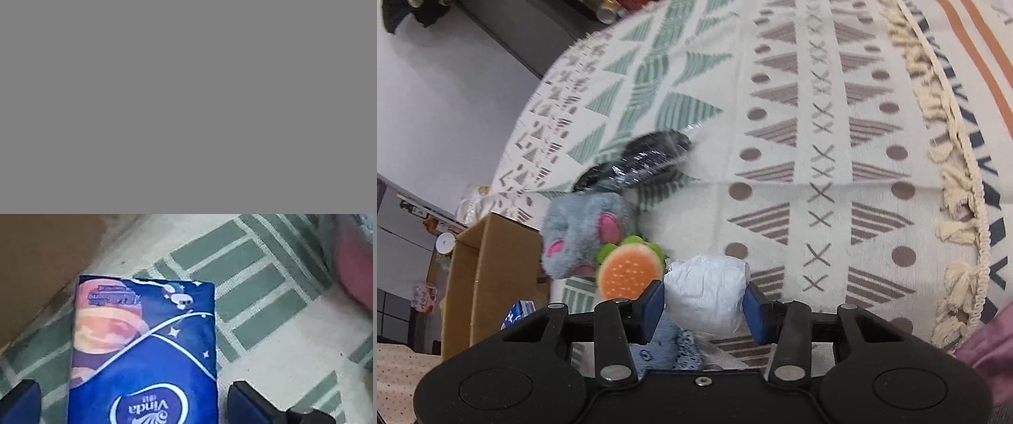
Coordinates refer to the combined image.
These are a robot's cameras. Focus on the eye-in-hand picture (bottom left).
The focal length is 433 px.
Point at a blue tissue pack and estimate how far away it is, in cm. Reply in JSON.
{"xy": [142, 376], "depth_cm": 13.4}
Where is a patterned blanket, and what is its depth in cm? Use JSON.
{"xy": [263, 242], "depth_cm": 19.3}
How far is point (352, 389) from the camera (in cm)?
16.4
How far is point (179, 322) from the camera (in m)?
0.14
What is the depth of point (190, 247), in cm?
18.8
